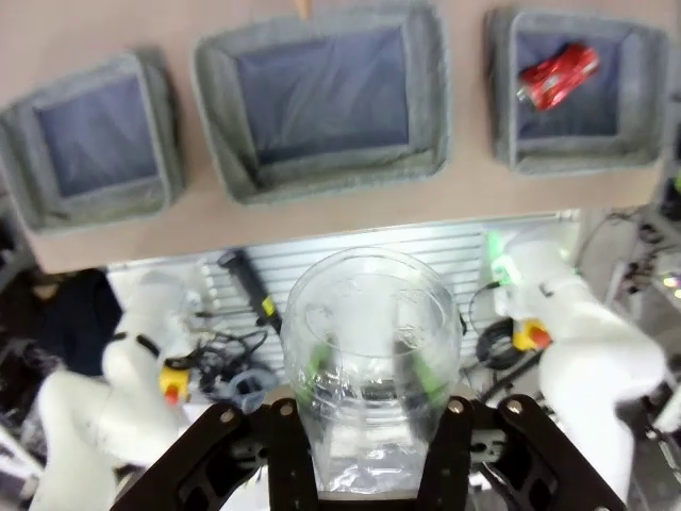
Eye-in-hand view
The distance from the camera to the cup located at x=371, y=352 is 10.7 centimeters.
The distance from the camera to the spot at x=455, y=251 is 78.8 centimeters.
The distance from the camera to the spot at x=459, y=282 is 82.7 centimeters.
